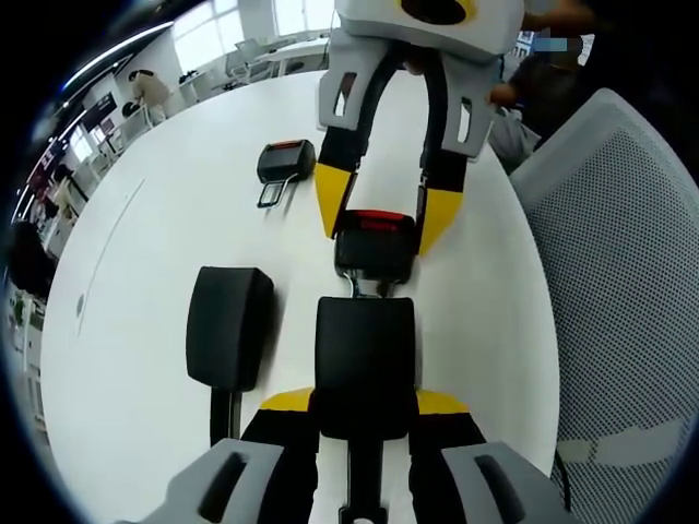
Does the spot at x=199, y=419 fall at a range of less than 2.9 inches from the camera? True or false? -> False.
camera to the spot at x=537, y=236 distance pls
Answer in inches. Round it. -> 7 inches.
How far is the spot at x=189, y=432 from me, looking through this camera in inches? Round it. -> 4 inches.
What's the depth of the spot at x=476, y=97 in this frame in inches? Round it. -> 3 inches.
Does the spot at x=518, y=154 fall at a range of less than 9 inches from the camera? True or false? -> False.
